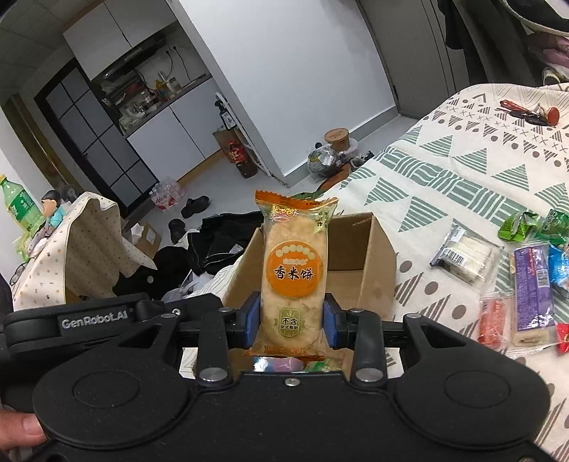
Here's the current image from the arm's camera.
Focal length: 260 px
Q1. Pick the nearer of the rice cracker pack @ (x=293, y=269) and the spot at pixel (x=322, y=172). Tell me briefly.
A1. the rice cracker pack @ (x=293, y=269)

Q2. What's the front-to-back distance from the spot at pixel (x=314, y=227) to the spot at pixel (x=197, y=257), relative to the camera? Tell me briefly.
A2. The spot at pixel (x=197, y=257) is farther by 953 mm.

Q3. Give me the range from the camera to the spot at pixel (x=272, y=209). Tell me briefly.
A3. 137 mm or so.

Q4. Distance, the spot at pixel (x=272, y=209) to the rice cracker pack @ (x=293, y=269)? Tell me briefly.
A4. About 34 mm.

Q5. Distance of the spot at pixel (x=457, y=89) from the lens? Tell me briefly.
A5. Looks like 1020 mm.

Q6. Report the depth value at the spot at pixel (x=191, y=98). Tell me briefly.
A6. It's about 2073 mm away.

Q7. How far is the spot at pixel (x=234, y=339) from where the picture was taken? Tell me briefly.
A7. I'd say 91 mm.

